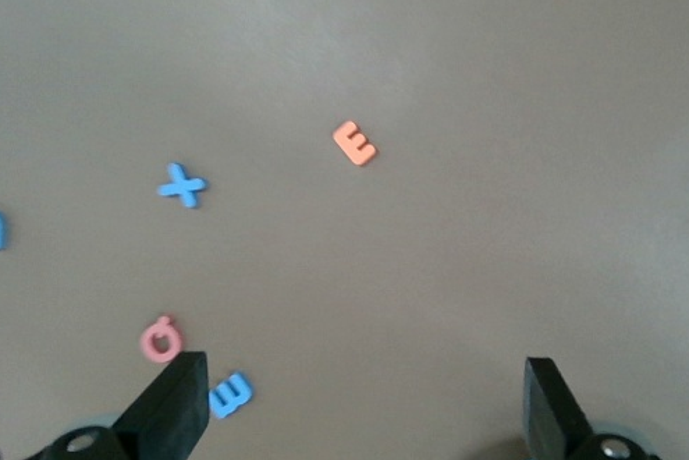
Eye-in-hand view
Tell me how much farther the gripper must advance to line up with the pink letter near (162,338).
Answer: Along the gripper's pointing direction, the pink letter near (162,338) lies ahead of the fingertips by 27 cm.
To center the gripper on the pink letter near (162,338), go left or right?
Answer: The lateral correction needed for the pink letter near (162,338) is to the left.
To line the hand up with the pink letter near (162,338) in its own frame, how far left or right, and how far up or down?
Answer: The in-plane displacement from the gripper axis to the pink letter near (162,338) amounts to 19 cm left and 9 cm down.
